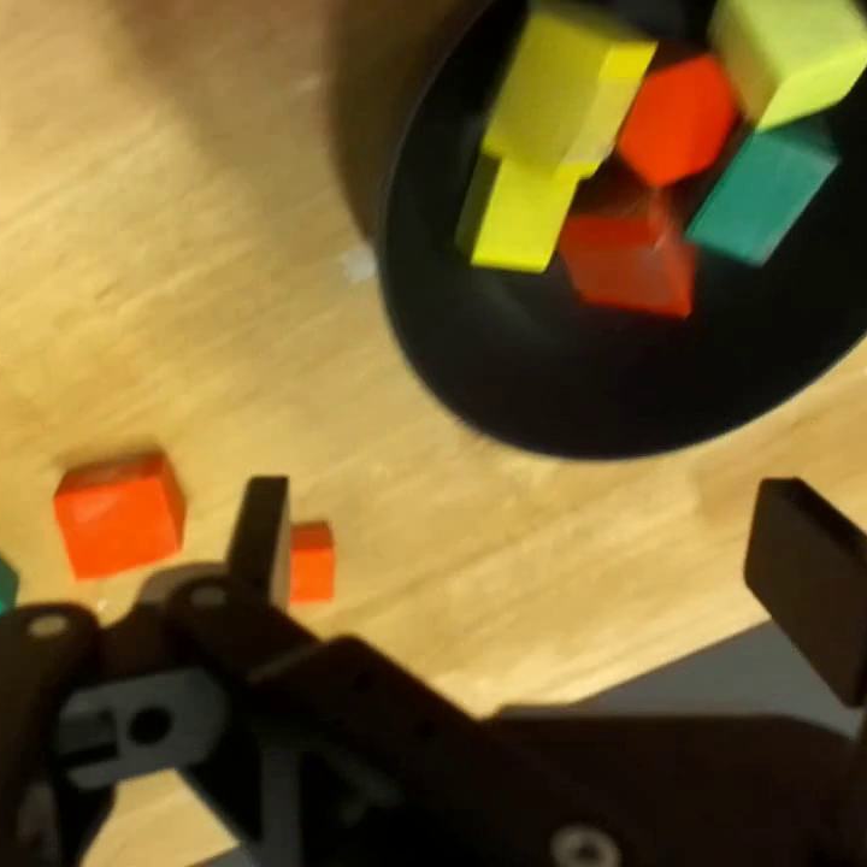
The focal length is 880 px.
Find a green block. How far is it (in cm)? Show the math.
Pixel: (764, 194)
Endpoints: (731, 160), (802, 212)
Size in the image = sqrt((802 - 731)**2 + (212 - 160)**2) = 88 px
Real size ~ 2.8 cm
Distance from the camera = focal length * real size / size in the image = 880 * 2.8 / 88 = 28.0 cm
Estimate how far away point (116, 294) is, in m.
0.298
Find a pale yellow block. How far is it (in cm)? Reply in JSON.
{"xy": [788, 59], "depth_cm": 23.2}
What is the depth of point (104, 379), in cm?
31.7
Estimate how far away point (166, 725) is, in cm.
11.4
